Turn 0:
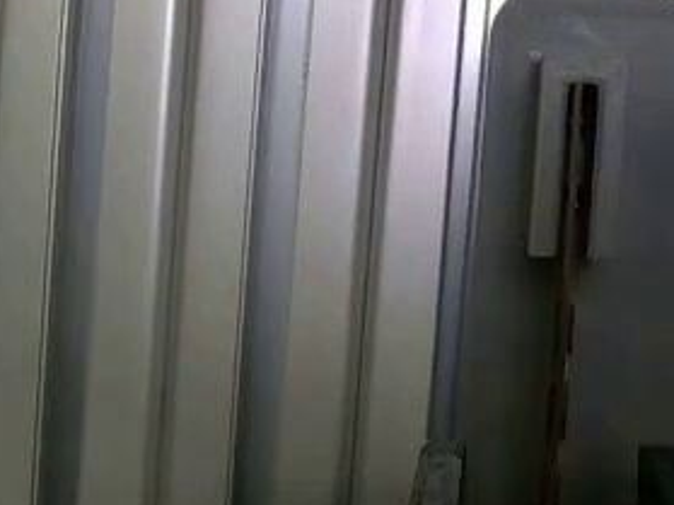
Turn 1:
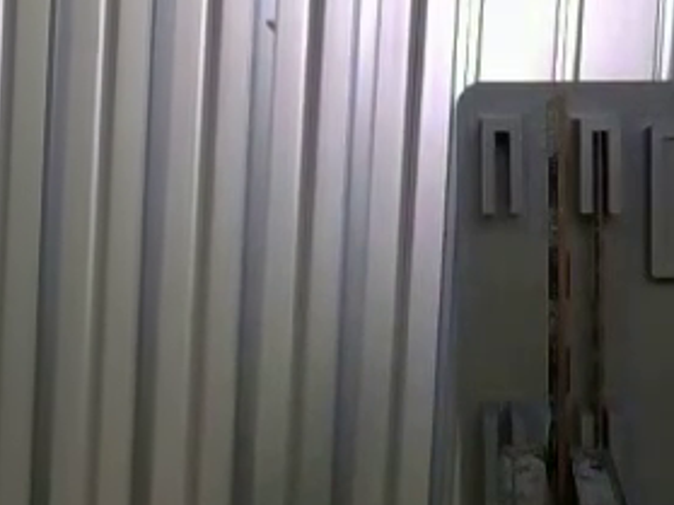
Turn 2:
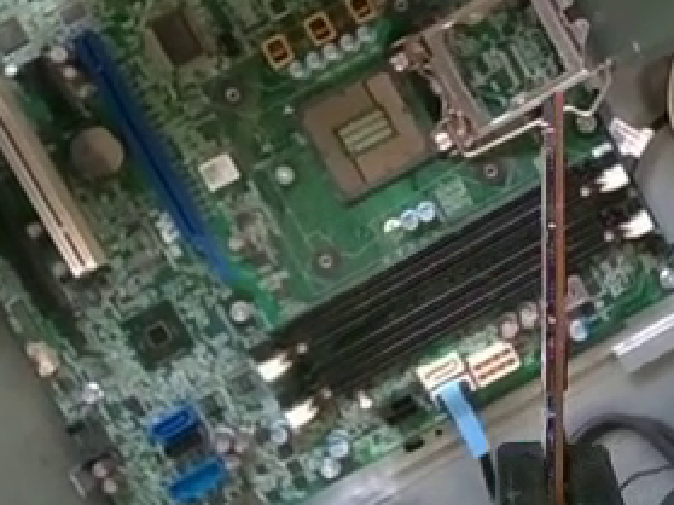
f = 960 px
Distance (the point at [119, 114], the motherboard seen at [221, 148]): 4.0 cm
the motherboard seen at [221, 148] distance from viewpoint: 38.3 cm
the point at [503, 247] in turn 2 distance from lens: 37.3 cm
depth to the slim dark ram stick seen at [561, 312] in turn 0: 17.7 cm
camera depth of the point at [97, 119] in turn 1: 38.3 cm
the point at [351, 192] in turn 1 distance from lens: 37.3 cm
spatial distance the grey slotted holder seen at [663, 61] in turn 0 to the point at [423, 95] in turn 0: 4.7 cm
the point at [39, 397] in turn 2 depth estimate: 39.5 cm
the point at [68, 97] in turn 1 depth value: 38.4 cm
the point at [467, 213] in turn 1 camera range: 36.3 cm
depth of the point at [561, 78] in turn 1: 35.6 cm
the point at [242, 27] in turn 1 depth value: 37.2 cm
